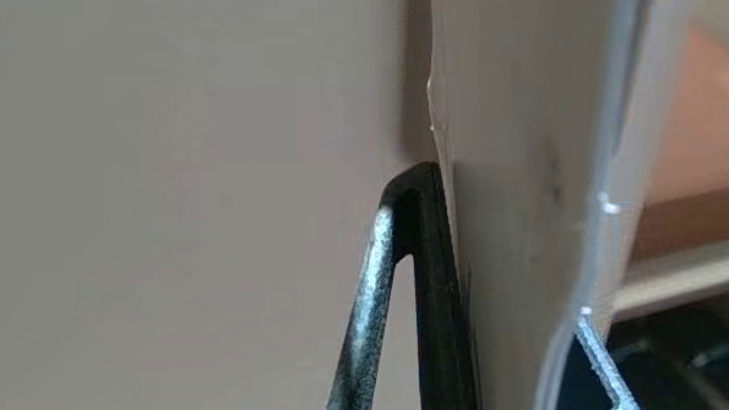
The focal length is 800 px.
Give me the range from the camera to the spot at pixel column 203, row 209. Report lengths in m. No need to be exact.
0.26 m

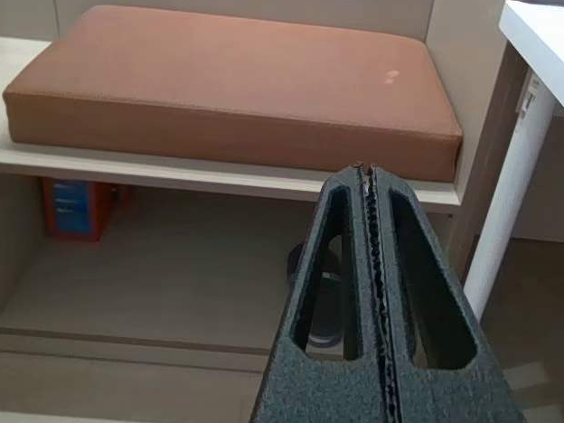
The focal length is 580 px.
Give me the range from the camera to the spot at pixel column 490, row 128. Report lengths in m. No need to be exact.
0.77 m

